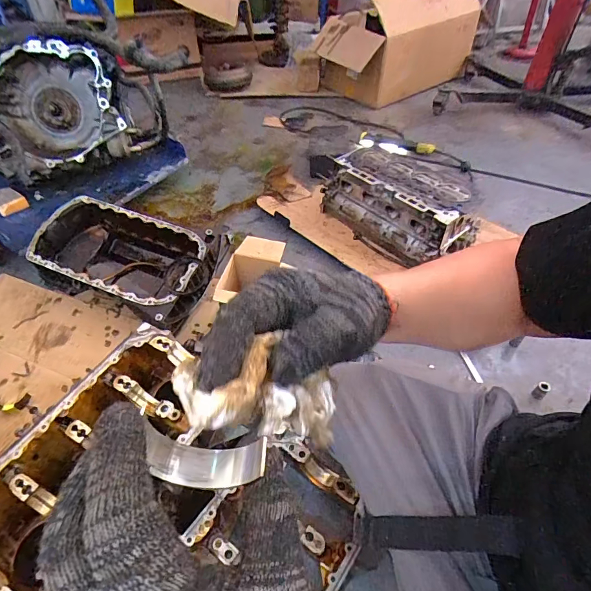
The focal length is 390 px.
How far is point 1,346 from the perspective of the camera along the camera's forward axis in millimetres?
1018

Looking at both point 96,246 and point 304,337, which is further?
point 96,246

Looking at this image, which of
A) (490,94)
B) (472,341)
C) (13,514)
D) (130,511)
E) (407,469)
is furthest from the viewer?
(490,94)

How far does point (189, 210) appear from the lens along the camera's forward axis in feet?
4.742

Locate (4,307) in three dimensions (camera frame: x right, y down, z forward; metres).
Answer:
(-0.803, 0.033, 1.087)

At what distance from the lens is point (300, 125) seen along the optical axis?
1862 mm

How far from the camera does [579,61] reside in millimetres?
2014

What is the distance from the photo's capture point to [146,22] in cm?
230.7

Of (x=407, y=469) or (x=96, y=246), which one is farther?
(x=96, y=246)

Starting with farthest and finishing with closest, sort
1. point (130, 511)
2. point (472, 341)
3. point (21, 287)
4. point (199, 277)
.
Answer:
point (21, 287) → point (199, 277) → point (472, 341) → point (130, 511)

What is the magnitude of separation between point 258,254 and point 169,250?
37.5 cm

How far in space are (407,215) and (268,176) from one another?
24.14 inches

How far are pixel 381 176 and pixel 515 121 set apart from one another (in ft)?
3.685

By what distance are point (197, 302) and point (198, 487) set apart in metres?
0.886

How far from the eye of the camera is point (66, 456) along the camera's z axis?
0.623m

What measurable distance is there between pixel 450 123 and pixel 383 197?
1.019 meters

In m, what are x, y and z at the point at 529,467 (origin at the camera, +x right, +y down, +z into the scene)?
(0.251, 0.185, 0.423)

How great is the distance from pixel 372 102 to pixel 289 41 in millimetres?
572

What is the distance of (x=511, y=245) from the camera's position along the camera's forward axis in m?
0.393

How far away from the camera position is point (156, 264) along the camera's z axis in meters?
1.184

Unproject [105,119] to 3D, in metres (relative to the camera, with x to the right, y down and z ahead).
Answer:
(-0.606, -0.563, 1.260)

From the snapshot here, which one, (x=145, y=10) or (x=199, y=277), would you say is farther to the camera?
(x=145, y=10)

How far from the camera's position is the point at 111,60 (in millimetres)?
1301
